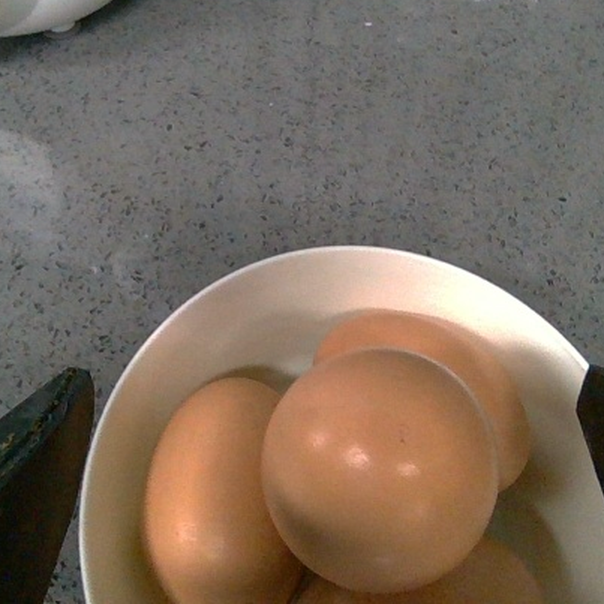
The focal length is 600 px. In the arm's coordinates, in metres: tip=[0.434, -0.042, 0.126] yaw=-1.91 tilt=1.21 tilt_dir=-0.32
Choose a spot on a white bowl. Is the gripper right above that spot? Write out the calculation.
White bowl: at (258, 322)
Spot straight below the gripper: (325, 385)
Gap right in the image ≈ -0.015 m
Gap up in the image ≈ 0.038 m
Image right, in the arm's axes = (cos(yaw), sin(yaw)) = (cos(-1.91), sin(-1.91)) = (-0.333, -0.943)
Image up, in the arm's axes = (-sin(yaw), cos(yaw)) = (0.943, -0.333)
Move = gap right × image right + gap up × image up = -0.015 × (-0.333, -0.943) + 0.038 × (0.943, -0.333) = (0.041, 0.001) m
New position = tip + move = (0.434, -0.042) + (0.041, 0.001) = (0.475, -0.041) m
Distance to move = √(0.041² + 0.001²) = 0.041 m
Lined up (within 0.02 m)? 0.041 ≥ 0.02, so no
